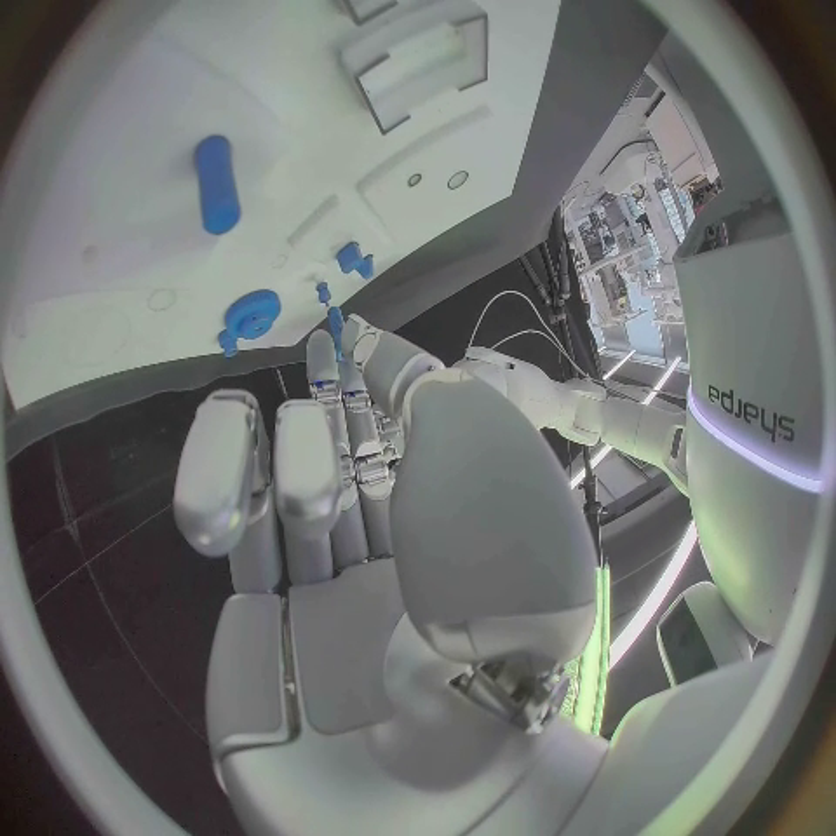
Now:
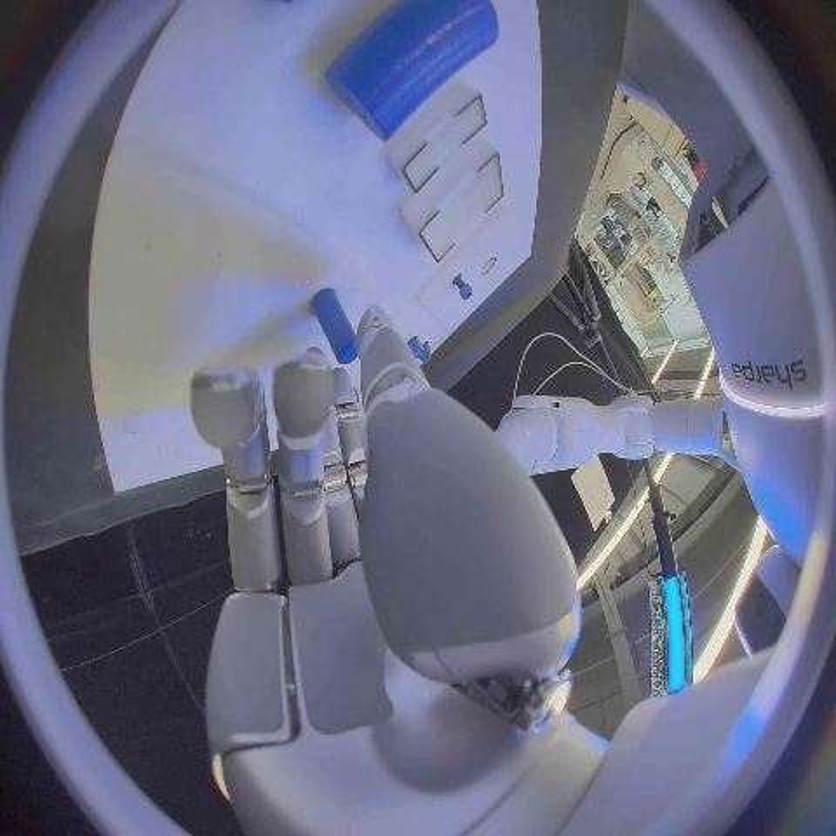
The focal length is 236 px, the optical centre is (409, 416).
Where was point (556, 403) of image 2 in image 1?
[511, 364]
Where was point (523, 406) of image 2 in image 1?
[476, 358]
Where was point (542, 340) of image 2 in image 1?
[508, 297]
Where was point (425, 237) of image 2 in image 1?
[366, 90]
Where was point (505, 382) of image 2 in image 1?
[460, 332]
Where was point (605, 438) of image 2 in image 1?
[554, 413]
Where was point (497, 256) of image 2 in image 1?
[469, 173]
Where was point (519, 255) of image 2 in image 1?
[498, 188]
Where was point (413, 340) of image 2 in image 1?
[351, 246]
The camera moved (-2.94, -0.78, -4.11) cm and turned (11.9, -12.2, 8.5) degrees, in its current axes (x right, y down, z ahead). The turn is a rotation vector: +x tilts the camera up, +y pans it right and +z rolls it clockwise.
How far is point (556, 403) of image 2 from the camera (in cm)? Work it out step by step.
Match in image 1: (511, 364)
Lens distortion: too large to triangulate
Estimated depth ≈ 36.0 cm
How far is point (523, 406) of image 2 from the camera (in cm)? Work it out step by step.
Match in image 1: (476, 358)
Lens distortion: too large to triangulate
Estimated depth ≈ 36.6 cm
